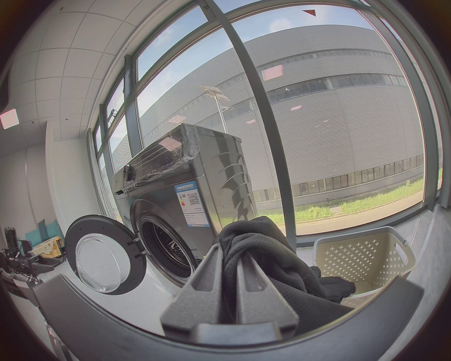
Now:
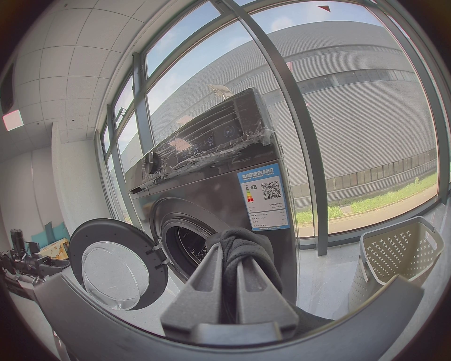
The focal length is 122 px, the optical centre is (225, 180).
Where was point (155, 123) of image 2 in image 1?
[143, 126]
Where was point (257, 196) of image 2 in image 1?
[186, 202]
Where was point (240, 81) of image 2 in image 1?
[218, 90]
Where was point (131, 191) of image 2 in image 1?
[116, 193]
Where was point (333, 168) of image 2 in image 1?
[302, 174]
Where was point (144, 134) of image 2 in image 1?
[133, 136]
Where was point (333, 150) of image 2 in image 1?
[302, 156]
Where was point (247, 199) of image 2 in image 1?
[181, 204]
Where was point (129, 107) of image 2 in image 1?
[120, 109]
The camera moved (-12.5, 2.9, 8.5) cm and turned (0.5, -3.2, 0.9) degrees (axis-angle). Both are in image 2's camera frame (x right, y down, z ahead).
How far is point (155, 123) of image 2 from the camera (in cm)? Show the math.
Match in image 1: (143, 126)
Lens distortion: too large to triangulate
Estimated depth ≈ 125.8 cm
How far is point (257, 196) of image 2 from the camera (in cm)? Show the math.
Match in image 1: (186, 202)
Lens distortion: small
With the camera's turn undone = (186, 202) rotated by (-0.5, 3.2, -0.9) degrees = (194, 203)
Disparity in x = 194 - 257 = -63 px
Pixels from centre = 194 - 225 = -31 px
Depth = (focal length × move right - pixels from centre × move ahead) / disparity = (122 × (-12.5) - (-31) × 8.5) / (-63) = (-1525 - (-263.5)) / (-63) = -1261.5 / (-63) = 20.0 cm
